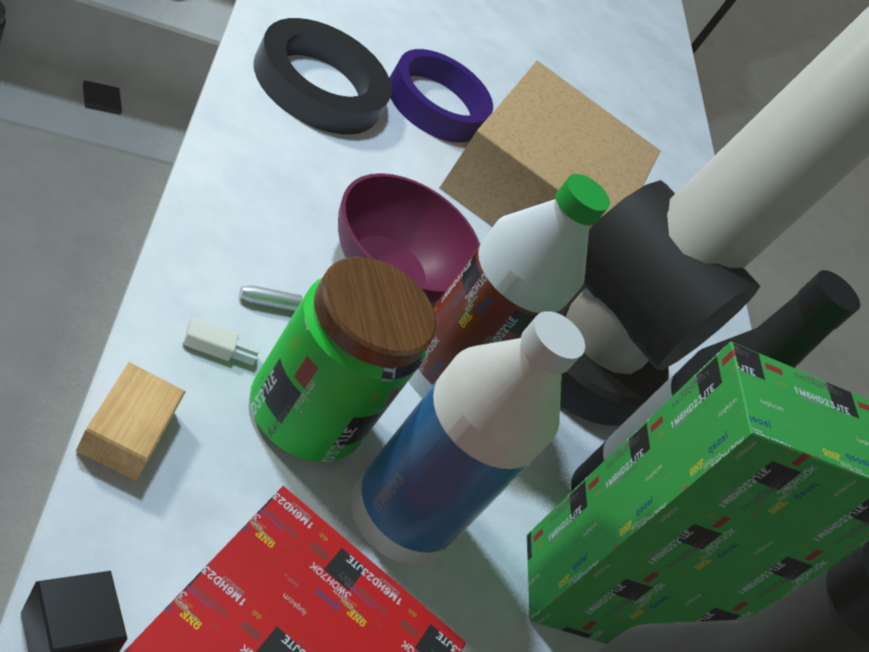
Estimate how far from the lens the bottle at column 515, row 276 is. Report lengths in millimeters. around 654mm
Depth of the spot at column 419, row 408 from the viewer in millimeters? around 597mm
Could you estimate how far the jar at column 342, row 359 is from the camera in millimeters? around 589mm
I want to know how far the plug at column 219, row 342 is from the camera. Report lengths in millimeters. around 665mm
So how far away from us is the spot at column 808, row 62 in this picture in millimeters? around 3710mm
How much deeper does the spot at column 378, row 242 sit in the image than the spot at column 268, row 347 in millimeters? around 112mm
Is the distance from the camera to the spot at column 441, row 269 greater than the distance to the spot at column 383, row 508? True or false? true
I'd like the distance from the camera to the spot at column 58, row 605. Report lengths in millimeters. around 491mm
